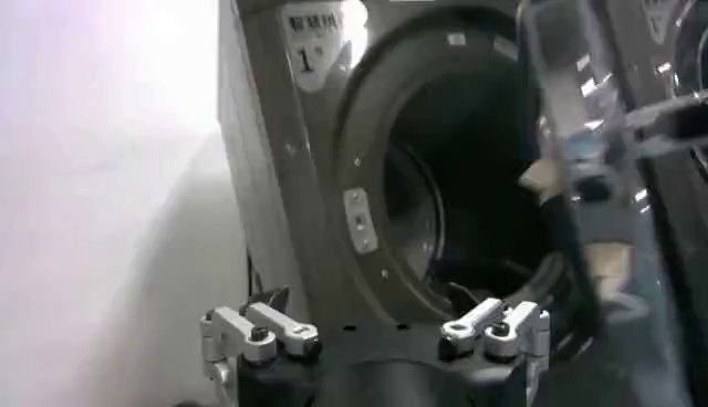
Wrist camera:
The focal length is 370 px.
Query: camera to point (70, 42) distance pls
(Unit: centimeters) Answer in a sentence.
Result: From the lens, point (70, 42) is about 113.3 centimeters away.
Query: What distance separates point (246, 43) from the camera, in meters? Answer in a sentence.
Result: Point (246, 43) has a depth from the camera of 0.510 meters.
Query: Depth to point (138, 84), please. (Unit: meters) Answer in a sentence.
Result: The z-distance from the camera to point (138, 84) is 1.189 meters.
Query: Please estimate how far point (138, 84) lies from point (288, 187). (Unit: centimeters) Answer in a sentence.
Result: The real-world distance between point (138, 84) and point (288, 187) is approximately 100.2 centimeters.
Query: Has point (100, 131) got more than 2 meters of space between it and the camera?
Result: No
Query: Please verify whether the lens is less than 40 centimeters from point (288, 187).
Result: No
